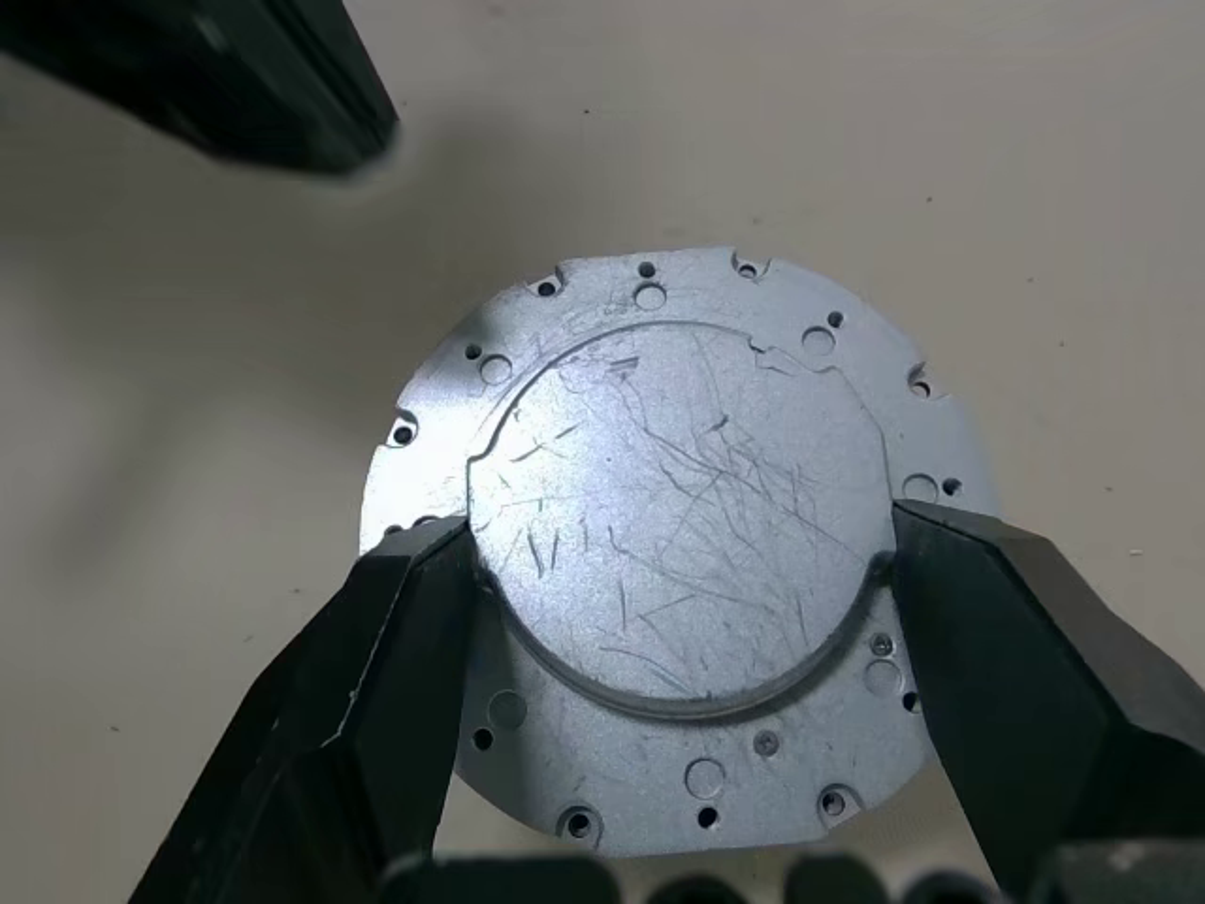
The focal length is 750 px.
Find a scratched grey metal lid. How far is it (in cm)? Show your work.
Pixel: (674, 437)
Endpoints: (584, 844), (746, 260)
Apparent size = sqrt((746 - 584)**2 + (844 - 260)**2) = 606 px
Actual size ~ 8.2 cm
Depth = focal length * actual size / apparent size = 750 * 8.2 / 606 = 10.1 cm
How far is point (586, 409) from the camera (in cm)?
10.2
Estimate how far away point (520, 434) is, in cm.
10.1
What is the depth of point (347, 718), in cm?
6.1
